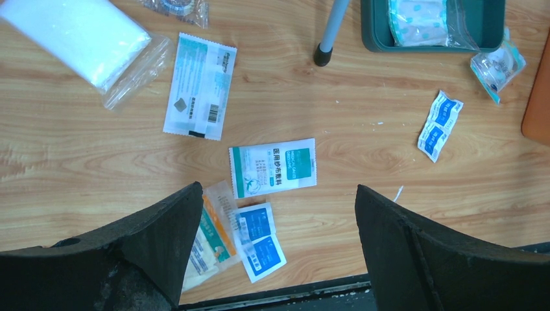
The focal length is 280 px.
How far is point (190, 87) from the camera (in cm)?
29.2
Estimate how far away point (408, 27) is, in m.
0.35
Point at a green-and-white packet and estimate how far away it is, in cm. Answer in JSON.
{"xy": [274, 168], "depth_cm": 33.1}
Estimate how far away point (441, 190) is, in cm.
41.8
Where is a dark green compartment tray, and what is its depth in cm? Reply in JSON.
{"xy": [482, 29], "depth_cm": 40.0}
